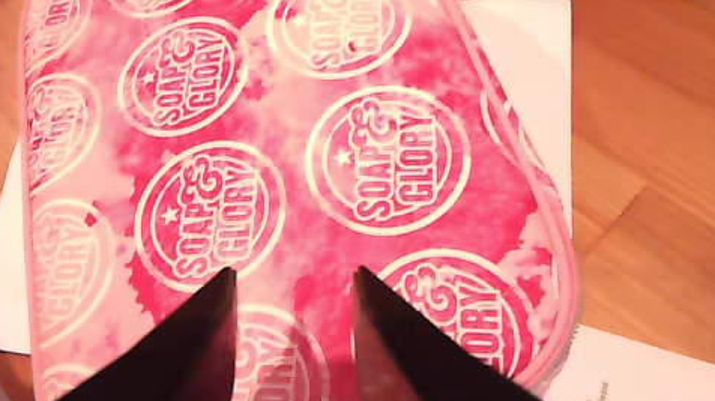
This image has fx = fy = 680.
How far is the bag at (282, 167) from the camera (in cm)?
24.2
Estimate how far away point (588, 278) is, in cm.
29.3
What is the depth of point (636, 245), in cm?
29.4
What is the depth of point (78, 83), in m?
0.277
